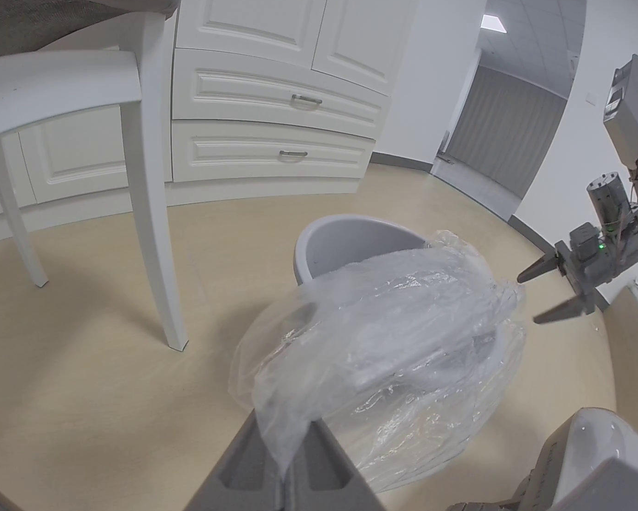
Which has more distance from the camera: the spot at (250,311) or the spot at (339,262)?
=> spot at (250,311)
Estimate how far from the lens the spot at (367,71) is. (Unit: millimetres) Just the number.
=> 741
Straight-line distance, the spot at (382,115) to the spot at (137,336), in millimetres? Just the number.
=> 1076
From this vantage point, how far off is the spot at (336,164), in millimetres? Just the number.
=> 935
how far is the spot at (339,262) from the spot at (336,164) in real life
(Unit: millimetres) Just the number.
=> 710
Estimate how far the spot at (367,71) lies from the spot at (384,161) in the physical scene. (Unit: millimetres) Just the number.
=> 1239
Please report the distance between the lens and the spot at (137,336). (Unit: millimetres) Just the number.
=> 310
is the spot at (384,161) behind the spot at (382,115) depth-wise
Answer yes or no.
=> yes
